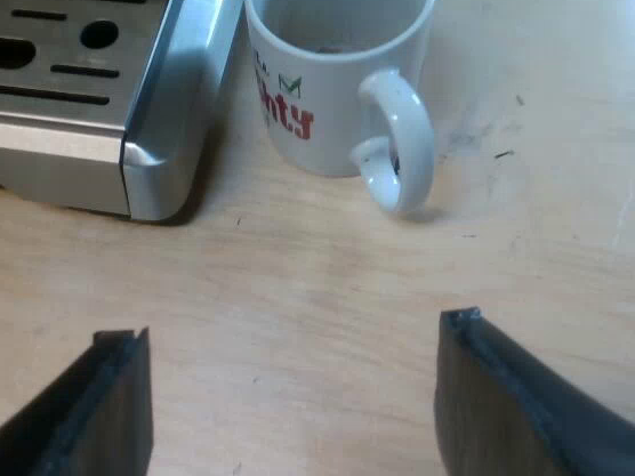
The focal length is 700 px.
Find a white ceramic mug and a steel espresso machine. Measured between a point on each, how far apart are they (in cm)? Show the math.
White ceramic mug: at (339, 1), depth ~ 35.3 cm
Steel espresso machine: at (67, 48), depth ~ 34.3 cm
Gap in the image plane ~ 13.6 cm
Depth gap = 35.3 - 34.3 = 1.0 cm
Total distance = sqrt(gap in the image plane**2 + depth gap**2) = sqrt(13.6**2 + 1.0**2) = 13.6 cm
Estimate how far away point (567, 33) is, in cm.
40.1
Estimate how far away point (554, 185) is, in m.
0.356
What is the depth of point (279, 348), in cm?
32.3
